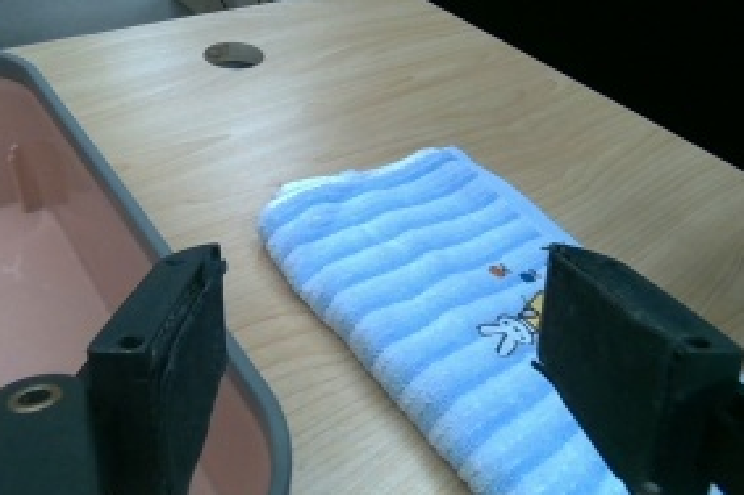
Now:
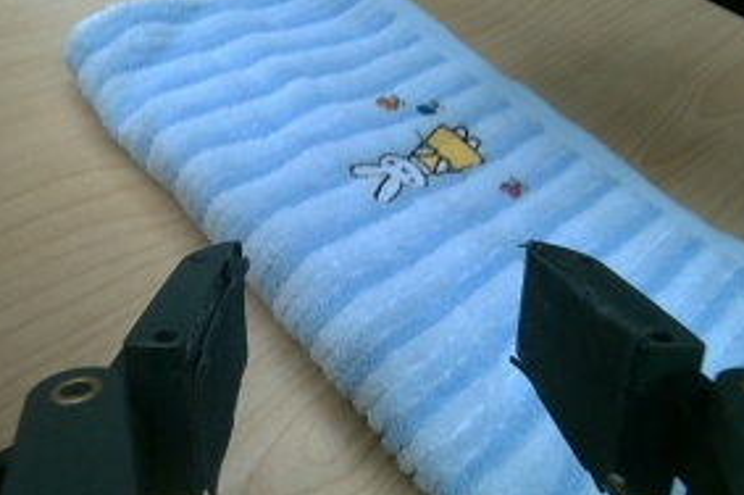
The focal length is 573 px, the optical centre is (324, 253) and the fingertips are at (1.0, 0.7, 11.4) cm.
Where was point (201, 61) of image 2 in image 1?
[357, 234]
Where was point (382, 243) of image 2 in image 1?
[507, 390]
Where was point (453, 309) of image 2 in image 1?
[563, 445]
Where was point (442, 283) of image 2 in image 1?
[553, 423]
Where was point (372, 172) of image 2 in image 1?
[493, 331]
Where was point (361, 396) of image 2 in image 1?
out of view
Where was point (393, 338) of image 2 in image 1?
[523, 465]
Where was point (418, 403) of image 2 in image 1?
out of view
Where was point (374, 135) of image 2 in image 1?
[492, 299]
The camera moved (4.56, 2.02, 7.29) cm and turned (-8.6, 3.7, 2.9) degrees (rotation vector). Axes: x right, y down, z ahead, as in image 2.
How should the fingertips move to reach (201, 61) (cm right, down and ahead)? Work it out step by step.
Same point in image 1: (357, 234)
Lens distortion: small
Without the rotation = (357, 234) rotated by (8.6, -3.7, -2.9) degrees = (317, 146)
Parallax in x = 317 − 201 = 116 px
Pixels from centre = 317 − 324 = -7 px
Depth = (focal length × move right − pixels from centre × move ahead) ÷ parallax = (573 × 4.56 − (-7) × 7.29) ÷ 116 = (2612.88 − (-51.03)) ÷ 116 = 2663.91 ÷ 116 = 23.0 cm
Right of the camera = (x − centre x) × depth ÷ focal length = (201 − 324) × 23.0 ÷ 573 = -4.9 cm
Down from the camera = (y − centre y) × depth ÷ focal length = (61 − 253) × 23.0 ÷ 573 = -7.7 cm
Offset = (right, down, depth) − fingertips = (-4.9, -7.7, 23.0) − (1.0, 0.7, 11.4) = (-5.9, -8.4, 11.6) cm
Between the fingers? no
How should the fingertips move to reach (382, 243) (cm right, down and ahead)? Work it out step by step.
Same point in image 1: (507, 390)
Lens distortion: small
Without the rotation = (507, 390) rotated by (8.6, -3.7, -2.9) degrees = (468, 292)
Parallax in x = 468 − 382 = 86 px
Pixels from centre = 468 − 324 = 144 px
Depth = (focal length × move right − pixels from centre × move ahead) ÷ parallax = (573 × 4.56 − 144 × 7.29) ÷ 86 = (2612.88 − 1049.76) ÷ 86 = 1563.12 ÷ 86 = 18.2 cm
Right of the camera = (x − centre x) × depth ÷ focal length = (382 − 324) × 18.2 ÷ 573 = 1.8 cm
Down from the camera = (y − centre y) × depth ÷ focal length = (243 − 253) × 18.2 ÷ 573 = -0.3 cm
Offset = (right, down, depth) − fingertips = (1.8, -0.3, 18.2) − (1.0, 0.7, 11.4) = (0.8, -1.0, 6.8) cm
Between the fingers? no
